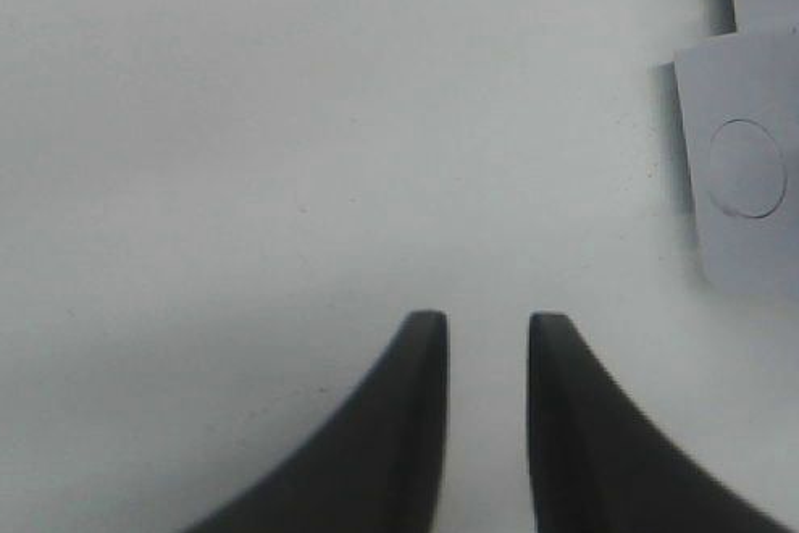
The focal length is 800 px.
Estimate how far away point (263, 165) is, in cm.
24.2
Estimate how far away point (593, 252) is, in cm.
30.3
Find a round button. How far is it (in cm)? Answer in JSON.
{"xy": [746, 165], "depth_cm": 28.4}
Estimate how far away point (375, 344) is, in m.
0.261
